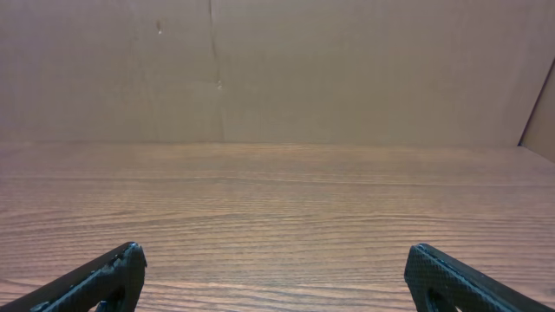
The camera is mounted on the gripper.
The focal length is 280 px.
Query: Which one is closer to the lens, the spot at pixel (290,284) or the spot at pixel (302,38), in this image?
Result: The spot at pixel (290,284).
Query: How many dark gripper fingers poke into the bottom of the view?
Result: Two.
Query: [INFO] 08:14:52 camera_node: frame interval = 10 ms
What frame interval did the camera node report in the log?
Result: The camera node reported a frame interval of 10 ms.
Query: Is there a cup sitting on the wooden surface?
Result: No, there isn't.
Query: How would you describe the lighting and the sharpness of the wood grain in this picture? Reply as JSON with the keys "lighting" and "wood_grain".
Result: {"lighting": "soft and even", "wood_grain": "clearly visible"}
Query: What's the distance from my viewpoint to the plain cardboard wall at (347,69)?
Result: 22.1 inches.
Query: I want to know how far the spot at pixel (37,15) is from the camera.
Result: 20.5 inches.
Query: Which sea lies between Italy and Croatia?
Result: The Adriatic Sea lies between Italy and Croatia.
